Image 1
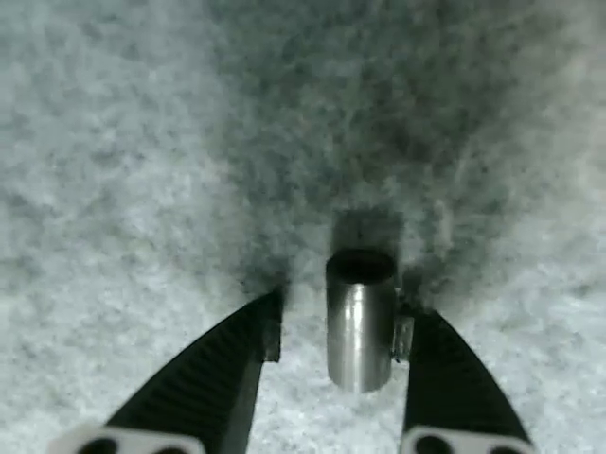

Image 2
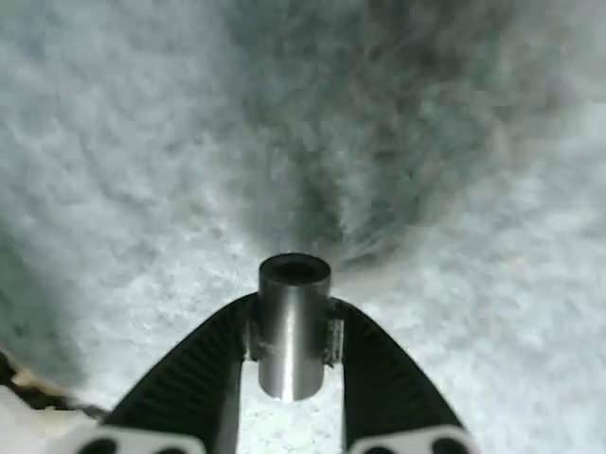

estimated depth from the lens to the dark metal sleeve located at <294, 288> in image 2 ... 99 mm
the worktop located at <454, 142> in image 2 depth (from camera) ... 110 mm
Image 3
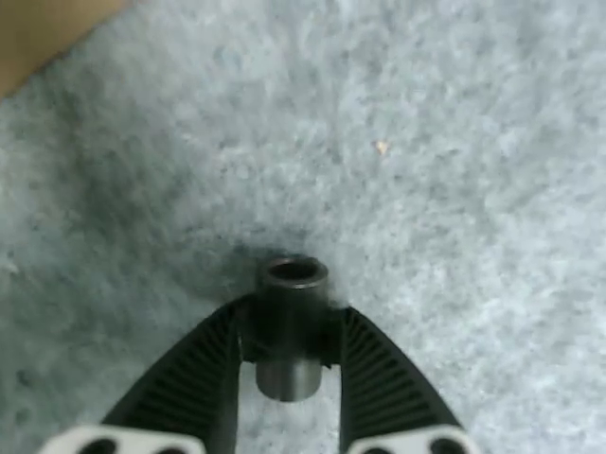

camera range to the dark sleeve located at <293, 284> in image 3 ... 102 mm
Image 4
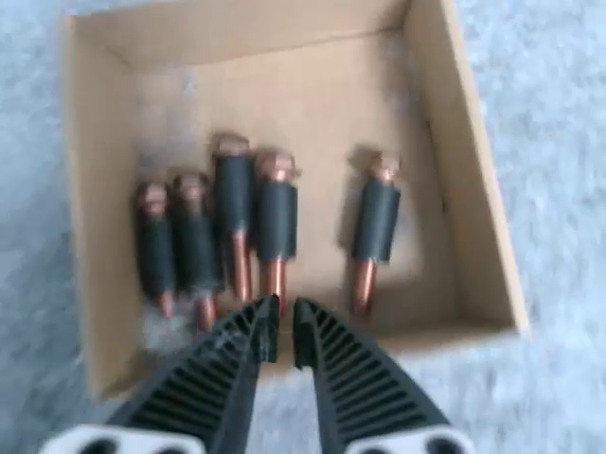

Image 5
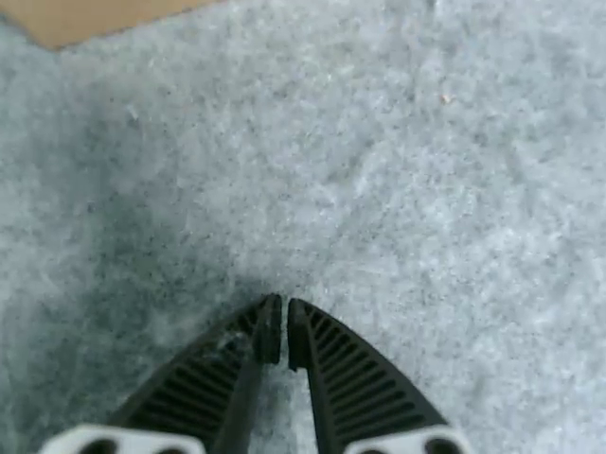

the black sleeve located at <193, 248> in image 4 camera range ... 188 mm
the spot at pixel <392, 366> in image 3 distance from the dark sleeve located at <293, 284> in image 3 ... 29 mm
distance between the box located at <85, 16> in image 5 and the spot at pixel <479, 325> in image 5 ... 177 mm
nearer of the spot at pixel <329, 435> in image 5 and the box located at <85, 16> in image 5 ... the spot at pixel <329, 435> in image 5
